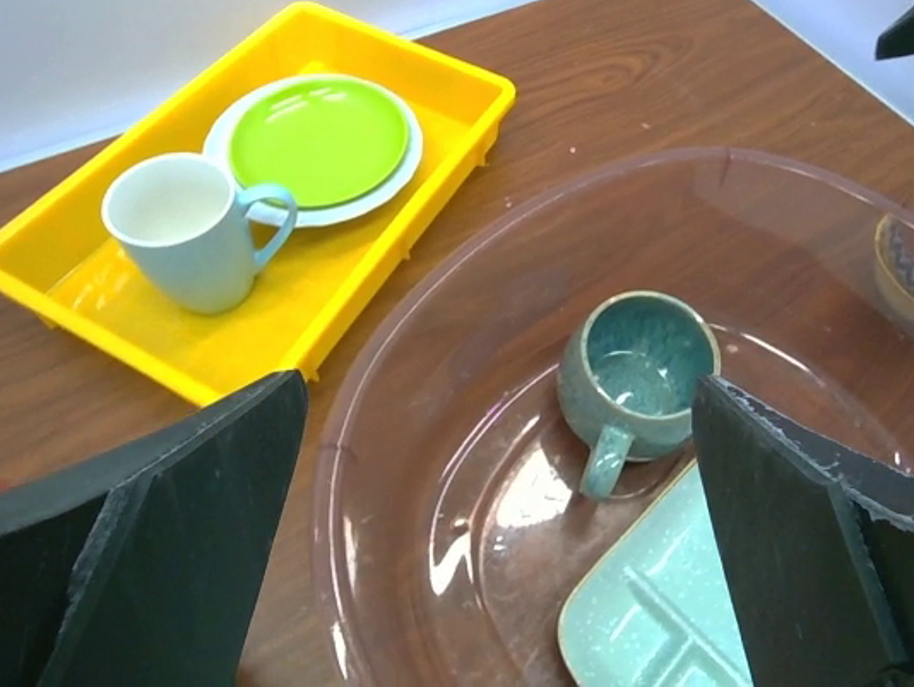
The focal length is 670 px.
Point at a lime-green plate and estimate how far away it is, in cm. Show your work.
Pixel: (326, 139)
Edges: (229, 149), (408, 139)
Apparent size = √((408 - 229)² + (149 - 139)²) = 179 px
Actual size ≈ 15.0 cm
Depth = focal length · actual size / apparent size = 670 · 15.0 / 179 = 56.1 cm
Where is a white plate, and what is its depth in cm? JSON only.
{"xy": [326, 215], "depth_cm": 52.9}
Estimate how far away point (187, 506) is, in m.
0.097
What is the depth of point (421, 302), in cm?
35.1
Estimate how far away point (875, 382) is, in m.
0.529
